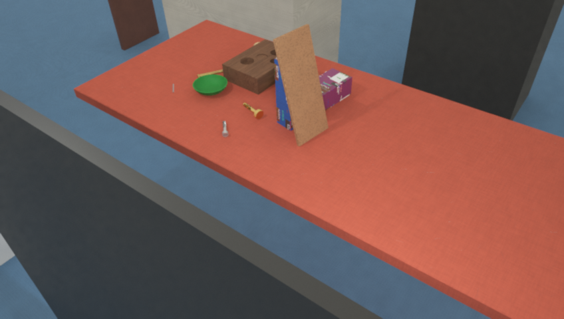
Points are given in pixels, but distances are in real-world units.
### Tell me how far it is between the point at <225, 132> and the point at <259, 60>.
About 285 mm

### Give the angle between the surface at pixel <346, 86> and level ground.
About 90 deg

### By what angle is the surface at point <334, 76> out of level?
About 0 deg

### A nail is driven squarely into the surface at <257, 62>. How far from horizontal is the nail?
About 87 deg

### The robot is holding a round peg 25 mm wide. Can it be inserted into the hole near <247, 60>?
Yes

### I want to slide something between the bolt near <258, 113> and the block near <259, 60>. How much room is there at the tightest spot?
About 64 mm

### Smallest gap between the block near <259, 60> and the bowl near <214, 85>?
About 16 mm

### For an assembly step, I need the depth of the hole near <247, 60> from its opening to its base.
About 14 mm

